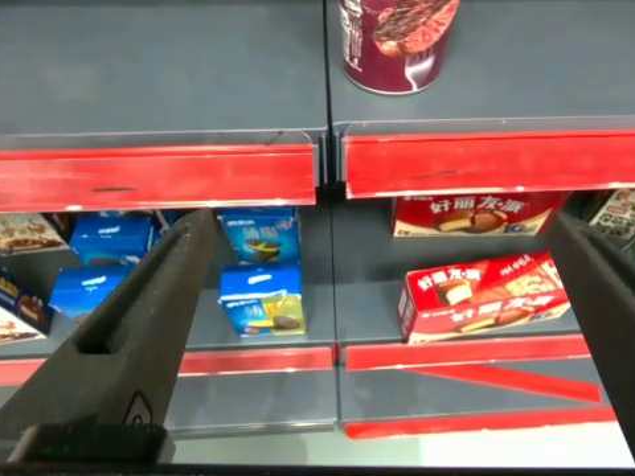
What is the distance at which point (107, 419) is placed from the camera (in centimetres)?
7.1

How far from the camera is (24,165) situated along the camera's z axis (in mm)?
296

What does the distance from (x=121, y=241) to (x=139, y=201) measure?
0.929 feet

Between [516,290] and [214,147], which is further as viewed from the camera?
[516,290]

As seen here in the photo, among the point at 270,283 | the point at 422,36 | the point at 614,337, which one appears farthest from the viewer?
the point at 270,283

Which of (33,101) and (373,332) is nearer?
(33,101)

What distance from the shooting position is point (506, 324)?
0.606 meters

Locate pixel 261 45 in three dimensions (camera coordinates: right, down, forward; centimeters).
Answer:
(-4.5, -15.4, 34.5)

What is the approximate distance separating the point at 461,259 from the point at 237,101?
1.594 ft

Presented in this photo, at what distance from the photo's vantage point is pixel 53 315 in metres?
0.628

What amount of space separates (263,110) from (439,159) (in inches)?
5.13

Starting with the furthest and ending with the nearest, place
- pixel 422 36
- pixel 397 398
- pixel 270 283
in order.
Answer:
pixel 397 398
pixel 270 283
pixel 422 36

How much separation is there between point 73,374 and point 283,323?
523 mm

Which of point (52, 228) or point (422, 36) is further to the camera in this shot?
point (52, 228)

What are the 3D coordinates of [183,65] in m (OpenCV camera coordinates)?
(-0.101, -0.131, 0.331)

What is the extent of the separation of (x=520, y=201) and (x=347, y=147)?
1.402ft

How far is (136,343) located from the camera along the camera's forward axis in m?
0.081

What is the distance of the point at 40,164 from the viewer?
29.6 cm

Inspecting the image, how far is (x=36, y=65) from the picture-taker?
329 millimetres

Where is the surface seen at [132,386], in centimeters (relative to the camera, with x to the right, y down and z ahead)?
(-3.3, 2.7, 7.9)

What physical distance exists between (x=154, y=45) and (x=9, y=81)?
0.102m

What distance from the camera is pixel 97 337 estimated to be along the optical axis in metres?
0.083

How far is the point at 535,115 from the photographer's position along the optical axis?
310 mm
